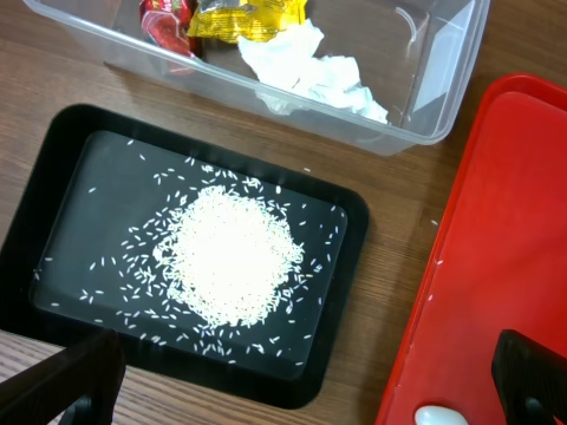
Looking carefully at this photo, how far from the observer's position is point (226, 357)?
34.1cm

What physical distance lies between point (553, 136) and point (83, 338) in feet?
1.579

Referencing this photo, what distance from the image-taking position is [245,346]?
342 mm

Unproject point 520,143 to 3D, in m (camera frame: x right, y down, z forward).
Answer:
(0.241, -0.070, 0.372)

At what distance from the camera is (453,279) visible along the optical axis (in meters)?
0.357

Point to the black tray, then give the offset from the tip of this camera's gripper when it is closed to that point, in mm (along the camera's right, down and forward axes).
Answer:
(14, 272), offset (-219, 13, 223)

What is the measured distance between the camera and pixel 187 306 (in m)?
0.342

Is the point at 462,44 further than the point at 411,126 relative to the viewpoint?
No

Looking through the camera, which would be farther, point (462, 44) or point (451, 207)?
point (451, 207)

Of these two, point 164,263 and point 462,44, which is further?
point 164,263

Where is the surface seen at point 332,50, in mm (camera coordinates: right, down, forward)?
(48, -157, 369)

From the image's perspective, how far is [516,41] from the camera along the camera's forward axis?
1.256 ft

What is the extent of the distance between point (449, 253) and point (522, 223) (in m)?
0.084

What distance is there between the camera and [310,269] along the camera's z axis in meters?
0.350

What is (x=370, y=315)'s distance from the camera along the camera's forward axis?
0.352 metres

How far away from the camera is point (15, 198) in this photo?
0.346 metres

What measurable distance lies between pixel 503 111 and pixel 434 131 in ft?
0.517

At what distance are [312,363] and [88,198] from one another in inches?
9.58
